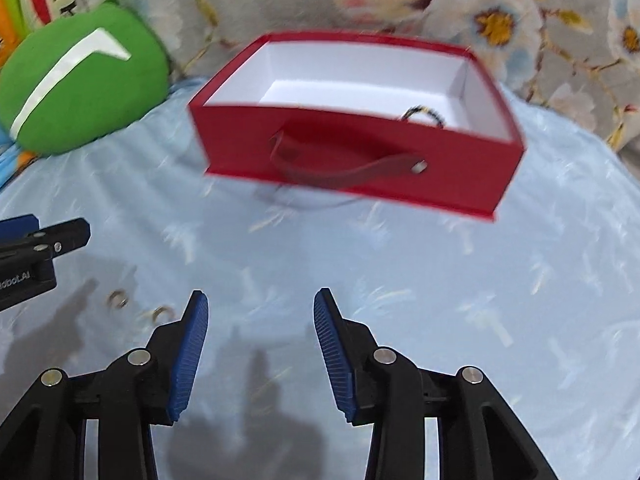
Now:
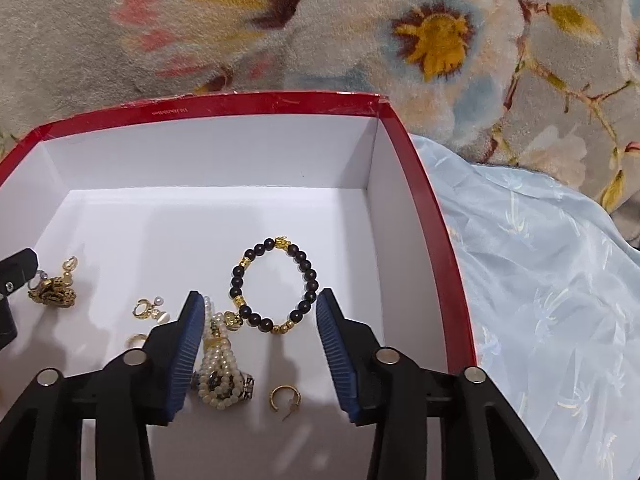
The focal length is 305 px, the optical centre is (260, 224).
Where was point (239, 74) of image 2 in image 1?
[398, 29]
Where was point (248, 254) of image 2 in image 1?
[408, 111]
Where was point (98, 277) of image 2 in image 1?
hidden
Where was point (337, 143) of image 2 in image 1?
[448, 70]
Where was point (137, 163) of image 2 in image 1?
[336, 66]
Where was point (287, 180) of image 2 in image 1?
[421, 88]
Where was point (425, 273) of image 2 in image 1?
[491, 104]
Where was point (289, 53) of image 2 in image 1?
[424, 23]
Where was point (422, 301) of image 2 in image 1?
[491, 115]
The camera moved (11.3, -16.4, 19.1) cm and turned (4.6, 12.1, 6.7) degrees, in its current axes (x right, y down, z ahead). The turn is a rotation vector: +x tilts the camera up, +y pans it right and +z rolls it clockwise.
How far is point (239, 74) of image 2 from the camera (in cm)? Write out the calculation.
Same point in image 1: (398, 29)
Lens distortion: too large to triangulate
Depth by eye ≈ 23.4 cm
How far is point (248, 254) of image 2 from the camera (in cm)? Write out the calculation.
Same point in image 1: (408, 111)
Lens distortion: too large to triangulate
Depth by eye ≈ 21.7 cm
